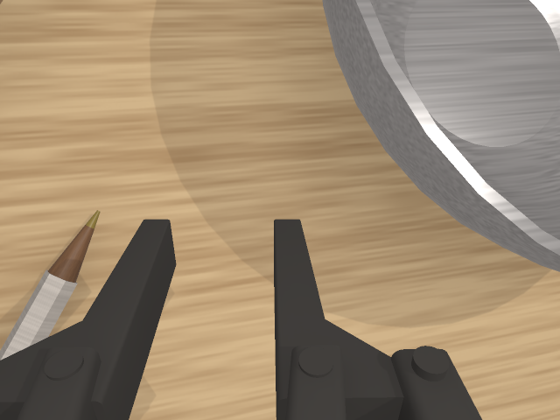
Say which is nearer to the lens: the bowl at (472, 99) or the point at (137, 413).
point at (137, 413)
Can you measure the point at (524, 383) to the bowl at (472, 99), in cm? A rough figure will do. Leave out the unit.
11
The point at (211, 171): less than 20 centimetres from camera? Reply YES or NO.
YES
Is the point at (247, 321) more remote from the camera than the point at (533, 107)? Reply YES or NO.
NO
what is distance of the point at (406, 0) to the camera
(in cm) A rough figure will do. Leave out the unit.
17
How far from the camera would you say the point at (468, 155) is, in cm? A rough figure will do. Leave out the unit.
16
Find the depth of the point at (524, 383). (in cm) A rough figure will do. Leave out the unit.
17
